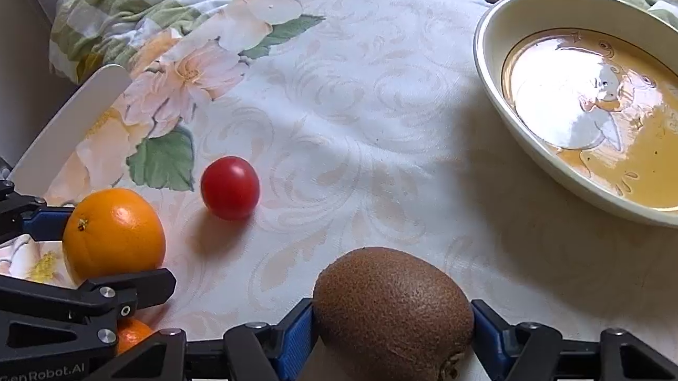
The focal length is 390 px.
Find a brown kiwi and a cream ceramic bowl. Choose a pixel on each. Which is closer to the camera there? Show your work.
Brown kiwi: pixel (394, 318), depth ≈ 11.2 cm
Cream ceramic bowl: pixel (526, 12), depth ≈ 22.7 cm
Compare the depths: 11.2 < 22.7
Closer to the camera: brown kiwi
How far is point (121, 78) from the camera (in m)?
0.23
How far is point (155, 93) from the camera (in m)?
0.24
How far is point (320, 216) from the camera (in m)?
0.19
